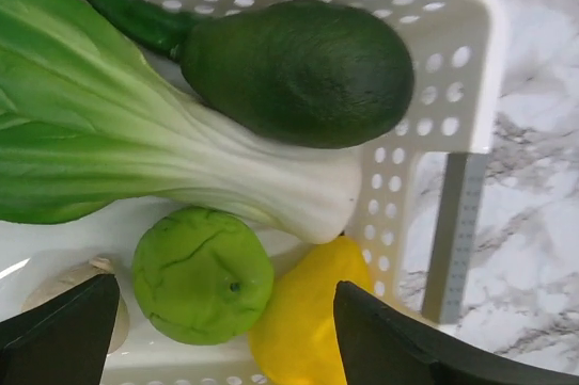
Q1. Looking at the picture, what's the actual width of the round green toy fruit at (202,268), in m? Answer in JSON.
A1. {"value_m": 0.061}

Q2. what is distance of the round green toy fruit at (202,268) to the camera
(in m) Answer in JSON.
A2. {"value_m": 0.177}

